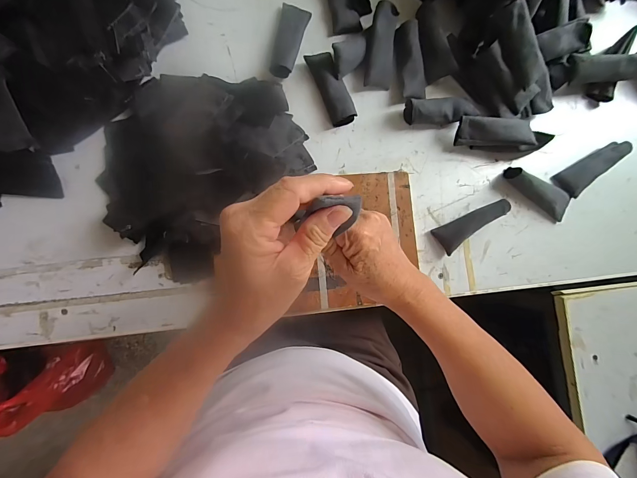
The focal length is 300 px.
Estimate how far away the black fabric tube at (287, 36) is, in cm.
42.3
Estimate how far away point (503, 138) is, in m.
0.411
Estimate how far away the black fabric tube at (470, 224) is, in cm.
42.2
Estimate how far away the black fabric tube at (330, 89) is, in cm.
42.2
